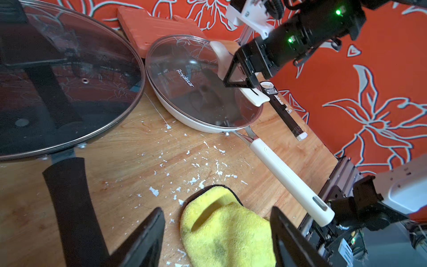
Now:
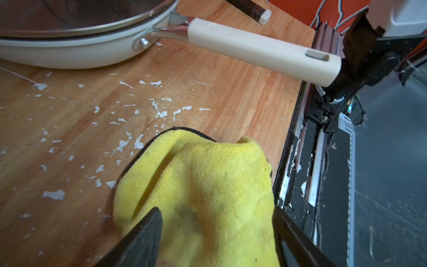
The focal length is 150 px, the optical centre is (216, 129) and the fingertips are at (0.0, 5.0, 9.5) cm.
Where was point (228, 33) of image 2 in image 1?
[274, 158]
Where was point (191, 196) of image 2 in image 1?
[226, 237]
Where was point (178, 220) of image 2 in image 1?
[213, 248]
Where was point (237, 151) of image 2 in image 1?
[264, 224]
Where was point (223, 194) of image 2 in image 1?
[248, 246]
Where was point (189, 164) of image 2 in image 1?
[232, 216]
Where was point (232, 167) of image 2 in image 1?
[258, 232]
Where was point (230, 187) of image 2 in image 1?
[253, 244]
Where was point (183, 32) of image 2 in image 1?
[249, 140]
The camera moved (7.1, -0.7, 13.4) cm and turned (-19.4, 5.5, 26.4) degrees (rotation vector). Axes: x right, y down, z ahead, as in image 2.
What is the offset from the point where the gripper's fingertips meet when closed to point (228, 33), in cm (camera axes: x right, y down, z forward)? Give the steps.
Match in image 1: (274, 158)
Lens distortion: small, but non-square pixels can throw off triangulation
Estimated depth: about 17.4 cm
Right of the camera: about 1.5 cm
Down from the camera: about -10.4 cm
Offset = (right, down, depth) - fingertips = (1.5, -10.4, 17.4) - (0.0, 5.0, 9.5) = (1.5, -15.4, 7.9) cm
Between the fingers? no
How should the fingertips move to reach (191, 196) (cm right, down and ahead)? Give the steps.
Match in image 1: (226, 237)
Lens distortion: small, but non-square pixels can throw off triangulation
Estimated depth: about 15.8 cm
Right of the camera: about -2.6 cm
Down from the camera: about 6.7 cm
Offset = (right, down, depth) - fingertips = (-2.6, 6.7, 15.8) - (0.0, 5.0, 9.5) = (-2.6, 1.7, 6.3) cm
Between the fingers? no
